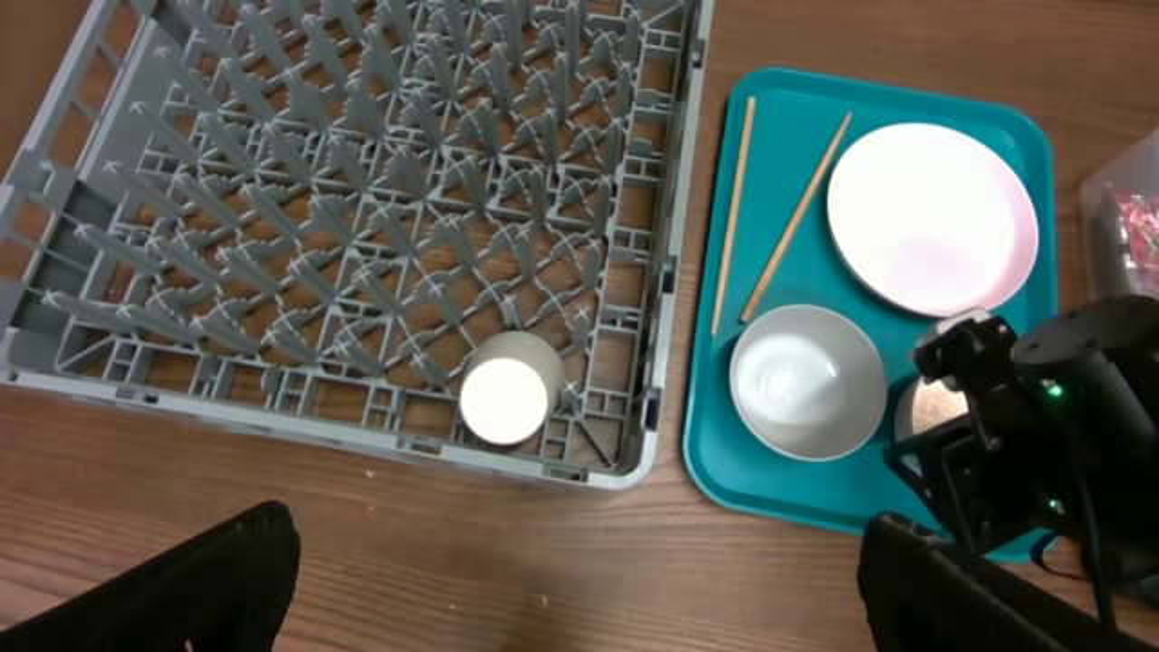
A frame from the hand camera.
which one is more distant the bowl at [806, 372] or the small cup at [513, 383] The bowl, it's more distant.
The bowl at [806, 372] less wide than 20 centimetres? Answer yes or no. yes
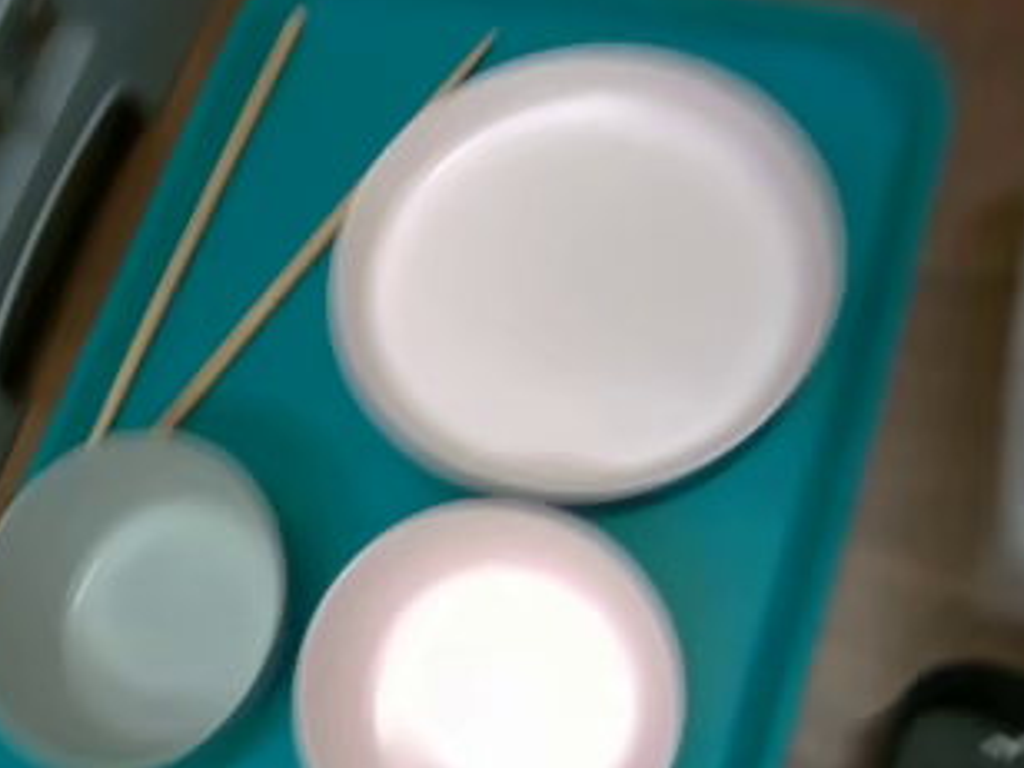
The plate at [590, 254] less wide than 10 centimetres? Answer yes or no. no
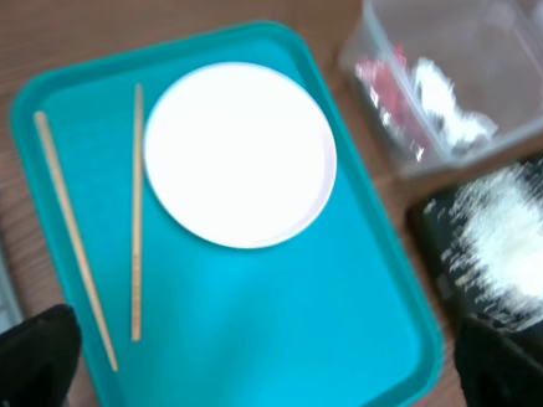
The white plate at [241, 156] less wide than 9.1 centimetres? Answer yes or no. no
